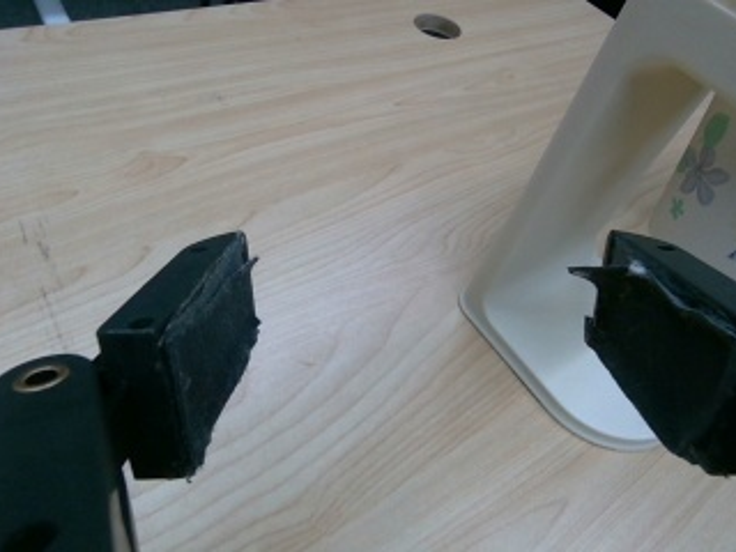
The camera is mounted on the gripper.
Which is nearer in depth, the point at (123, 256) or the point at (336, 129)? the point at (123, 256)
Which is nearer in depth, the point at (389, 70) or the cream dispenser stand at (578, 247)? the cream dispenser stand at (578, 247)
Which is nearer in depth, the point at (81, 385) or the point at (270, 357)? the point at (81, 385)
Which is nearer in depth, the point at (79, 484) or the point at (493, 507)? the point at (79, 484)
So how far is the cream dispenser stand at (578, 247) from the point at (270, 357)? 18.7 centimeters
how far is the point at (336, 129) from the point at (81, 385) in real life 33.2 centimeters
